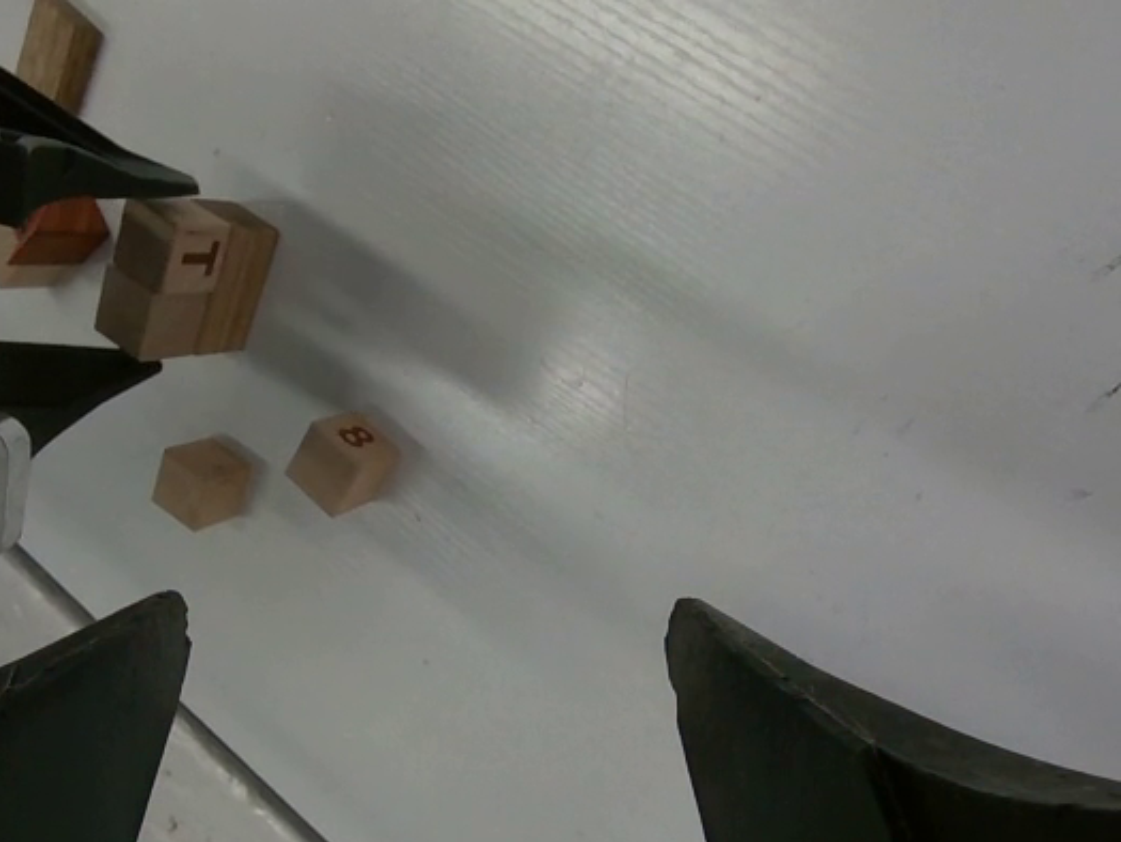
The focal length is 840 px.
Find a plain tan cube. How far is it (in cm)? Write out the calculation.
Location: (344, 460)
Edges: (309, 497), (375, 426)
Size in pixels = √((375 - 309)² + (497 - 426)²) = 97 px
Real size ≈ 4.1 cm
Depth = focal length × real size / size in pixels = 840 × 4.1 / 97 = 35.5 cm
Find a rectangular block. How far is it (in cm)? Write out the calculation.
Location: (60, 48)
Edges: (24, 42), (93, 64)
Size in pixels = √((93 - 24)² + (64 - 42)²) = 72 px
Real size ≈ 3.3 cm
Depth = focal length × real size / size in pixels = 840 × 3.3 / 72 = 38.5 cm
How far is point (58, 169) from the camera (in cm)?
24.7
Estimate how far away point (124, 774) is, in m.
0.123
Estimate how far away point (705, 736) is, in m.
0.125
